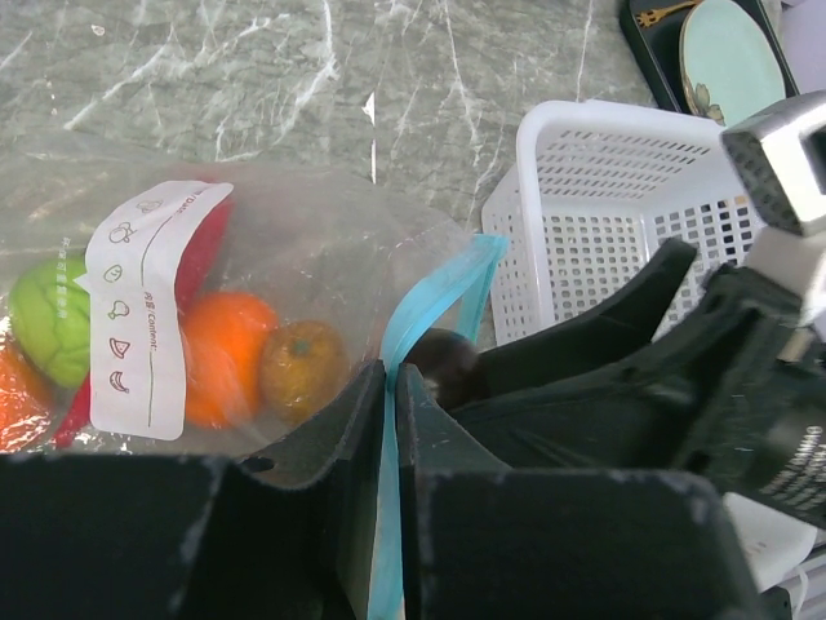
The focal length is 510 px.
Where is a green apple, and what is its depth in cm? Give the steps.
Pixel: (52, 315)
Edges: (45, 263), (56, 384)
Apparent span = sqrt((56 - 45)^2 + (384 - 263)^2) = 121 px
Physical span ≈ 5.7 cm
Depth = focal length * physical span / apparent span = 510 * 5.7 / 121 = 24.0 cm
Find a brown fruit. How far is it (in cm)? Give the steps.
Pixel: (302, 367)
Edges: (263, 403), (336, 331)
Apparent span = sqrt((336 - 263)^2 + (403 - 331)^2) = 103 px
Physical span ≈ 5.1 cm
Depth = focal length * physical span / apparent span = 510 * 5.1 / 103 = 25.3 cm
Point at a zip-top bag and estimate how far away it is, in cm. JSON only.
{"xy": [324, 246], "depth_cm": 35.2}
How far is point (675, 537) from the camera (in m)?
0.031
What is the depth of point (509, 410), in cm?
17.7
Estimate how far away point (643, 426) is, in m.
0.161
